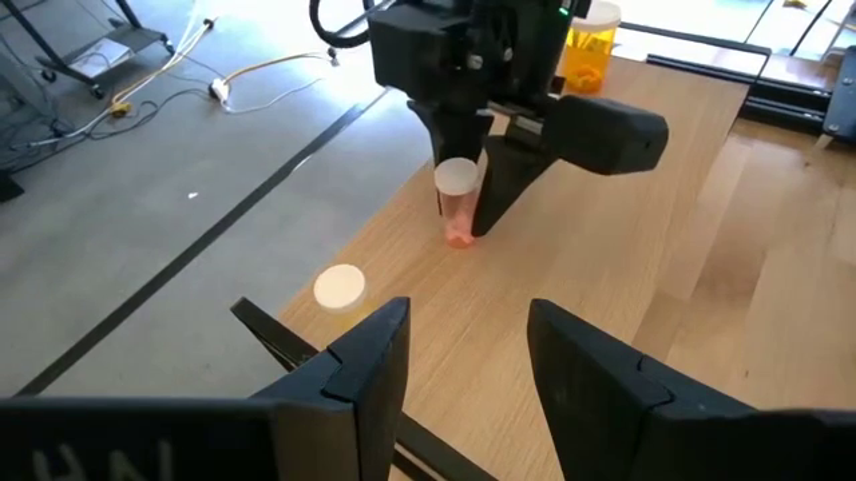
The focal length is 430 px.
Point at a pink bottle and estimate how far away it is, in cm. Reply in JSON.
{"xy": [456, 173], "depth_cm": 28.3}
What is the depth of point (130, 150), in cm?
233.0
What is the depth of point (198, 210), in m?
1.930
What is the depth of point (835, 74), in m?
0.596
